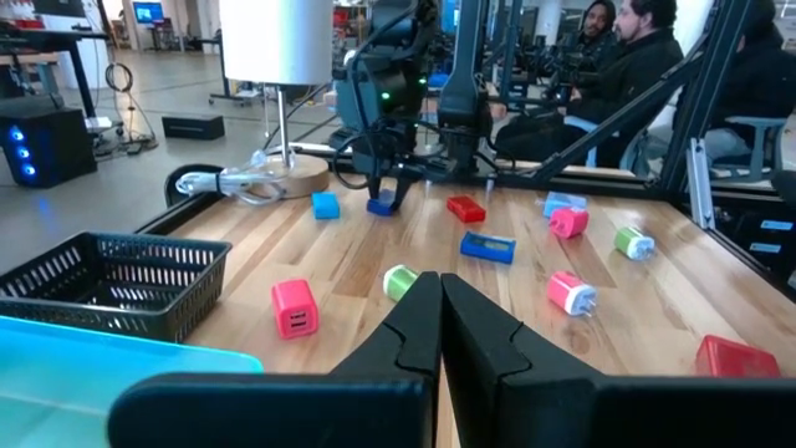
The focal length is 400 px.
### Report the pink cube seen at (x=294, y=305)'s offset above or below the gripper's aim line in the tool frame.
0.120 meters down

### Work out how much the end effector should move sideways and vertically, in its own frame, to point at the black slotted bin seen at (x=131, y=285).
0.278 meters to the left, 0.134 meters down

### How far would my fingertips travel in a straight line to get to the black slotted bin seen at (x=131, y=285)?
0.401 meters

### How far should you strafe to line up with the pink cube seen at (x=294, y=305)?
0.100 meters to the left

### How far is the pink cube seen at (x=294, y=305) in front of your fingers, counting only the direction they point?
0.197 meters

